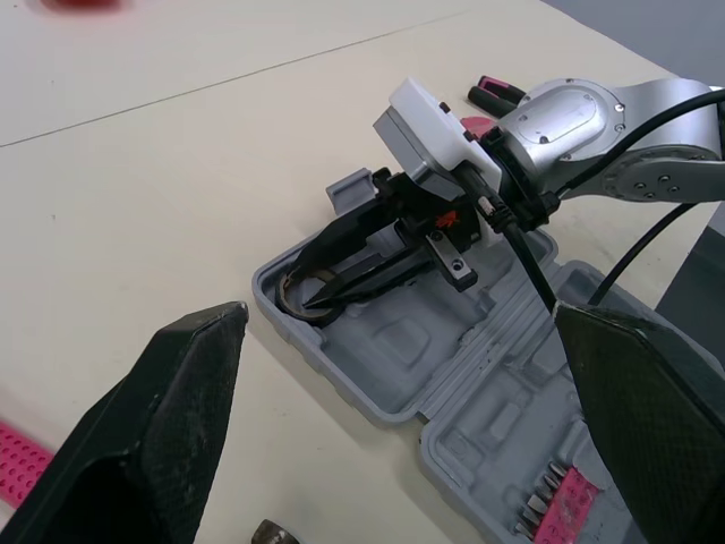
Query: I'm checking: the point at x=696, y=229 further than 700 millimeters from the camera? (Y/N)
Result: N
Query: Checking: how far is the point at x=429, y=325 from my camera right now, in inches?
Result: 10.9 inches
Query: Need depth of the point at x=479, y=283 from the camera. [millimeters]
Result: 304 millimeters
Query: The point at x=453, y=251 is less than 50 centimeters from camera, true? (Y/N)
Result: Y
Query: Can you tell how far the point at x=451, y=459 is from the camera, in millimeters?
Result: 226 millimeters
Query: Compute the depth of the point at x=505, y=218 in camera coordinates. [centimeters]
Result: 18.0 centimeters
